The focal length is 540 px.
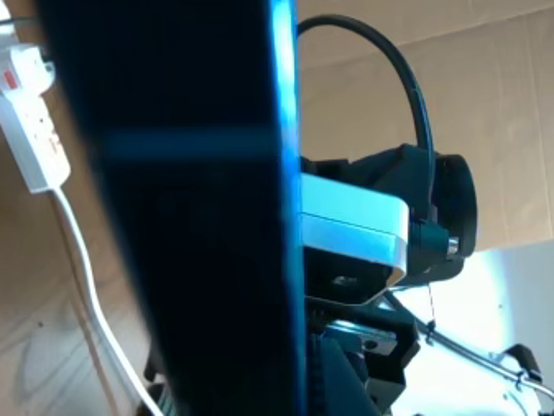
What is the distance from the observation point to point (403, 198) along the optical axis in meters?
0.170

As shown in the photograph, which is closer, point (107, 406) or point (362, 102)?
point (107, 406)

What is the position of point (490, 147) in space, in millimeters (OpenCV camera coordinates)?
(369, -105, 911)

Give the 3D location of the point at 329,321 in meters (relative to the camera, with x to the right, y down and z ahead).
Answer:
(0.020, 0.043, 0.207)

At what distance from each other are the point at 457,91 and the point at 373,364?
757 millimetres

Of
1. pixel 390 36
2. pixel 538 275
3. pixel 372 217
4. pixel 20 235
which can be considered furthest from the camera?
pixel 538 275

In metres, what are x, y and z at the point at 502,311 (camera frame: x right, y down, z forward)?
(1.544, 0.707, 3.667)

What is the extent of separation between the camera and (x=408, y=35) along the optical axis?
85.7 cm

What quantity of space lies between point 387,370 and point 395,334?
0.058ft

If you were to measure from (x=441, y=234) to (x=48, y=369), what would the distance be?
496 mm

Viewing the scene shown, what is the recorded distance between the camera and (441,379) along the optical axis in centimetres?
35.4

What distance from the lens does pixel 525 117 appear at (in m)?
0.885

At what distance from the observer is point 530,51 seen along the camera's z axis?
84.1 cm

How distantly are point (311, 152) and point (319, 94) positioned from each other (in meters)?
0.105

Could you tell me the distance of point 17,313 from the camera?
1.687 ft

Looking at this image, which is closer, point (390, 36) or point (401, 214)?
point (401, 214)

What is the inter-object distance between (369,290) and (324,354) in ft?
0.277

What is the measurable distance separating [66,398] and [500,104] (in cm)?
76.8

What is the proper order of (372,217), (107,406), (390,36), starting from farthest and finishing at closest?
(390,36) > (107,406) > (372,217)

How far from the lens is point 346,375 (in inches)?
3.08

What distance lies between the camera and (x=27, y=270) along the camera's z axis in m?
0.539

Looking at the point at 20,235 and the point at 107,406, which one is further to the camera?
the point at 107,406

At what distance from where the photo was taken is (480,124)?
2.947 feet
